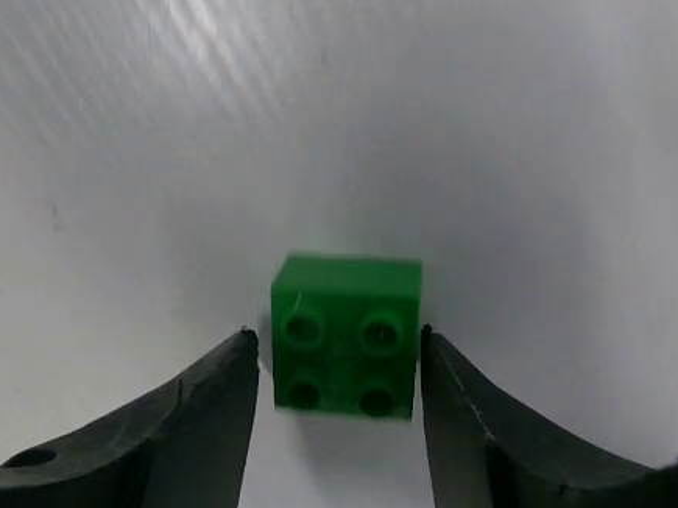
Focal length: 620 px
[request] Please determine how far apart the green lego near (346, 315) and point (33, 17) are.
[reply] 9.1 centimetres
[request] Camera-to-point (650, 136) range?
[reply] 12.1 centimetres
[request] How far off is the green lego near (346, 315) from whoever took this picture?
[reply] 12.6 centimetres
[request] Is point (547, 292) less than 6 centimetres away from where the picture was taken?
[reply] no
